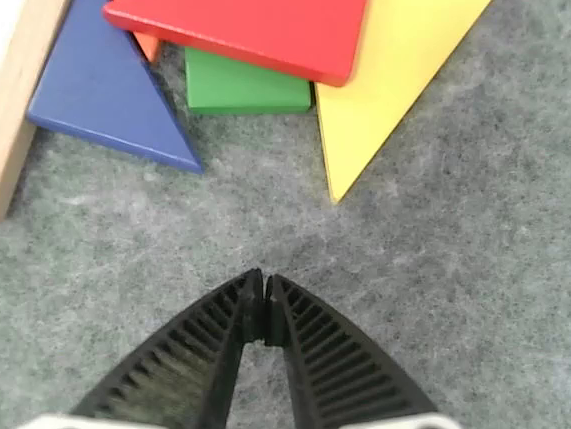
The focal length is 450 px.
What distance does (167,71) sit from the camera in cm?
13.6

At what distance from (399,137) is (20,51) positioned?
0.112 metres

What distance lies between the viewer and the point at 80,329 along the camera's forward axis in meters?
0.130

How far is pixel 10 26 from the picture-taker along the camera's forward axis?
0.125m

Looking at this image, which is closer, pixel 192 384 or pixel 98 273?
pixel 192 384

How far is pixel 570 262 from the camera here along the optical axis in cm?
14.3

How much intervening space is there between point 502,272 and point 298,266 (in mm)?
63

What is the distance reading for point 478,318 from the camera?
0.459 ft

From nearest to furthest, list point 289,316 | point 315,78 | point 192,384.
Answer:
1. point 192,384
2. point 289,316
3. point 315,78

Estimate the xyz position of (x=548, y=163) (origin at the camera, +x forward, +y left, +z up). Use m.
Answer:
(0.144, -0.083, 0.016)

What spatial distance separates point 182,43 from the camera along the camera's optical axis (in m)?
0.129

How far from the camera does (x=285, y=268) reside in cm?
13.5

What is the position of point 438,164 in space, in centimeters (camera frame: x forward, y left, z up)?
(14.1, -4.8, 1.6)

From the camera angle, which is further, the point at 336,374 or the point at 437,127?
the point at 437,127

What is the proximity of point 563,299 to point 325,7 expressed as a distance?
11.5 cm

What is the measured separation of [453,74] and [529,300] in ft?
0.243

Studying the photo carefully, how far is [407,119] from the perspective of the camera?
0.141 meters

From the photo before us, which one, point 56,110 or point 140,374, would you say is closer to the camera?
point 140,374

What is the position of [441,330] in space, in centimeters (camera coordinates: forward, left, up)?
(13.9, -4.7, -3.5)

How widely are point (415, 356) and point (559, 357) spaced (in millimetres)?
46

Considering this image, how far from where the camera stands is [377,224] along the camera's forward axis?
0.139 m

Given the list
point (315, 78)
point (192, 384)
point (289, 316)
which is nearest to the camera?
point (192, 384)

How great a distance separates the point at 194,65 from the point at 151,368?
0.277 ft
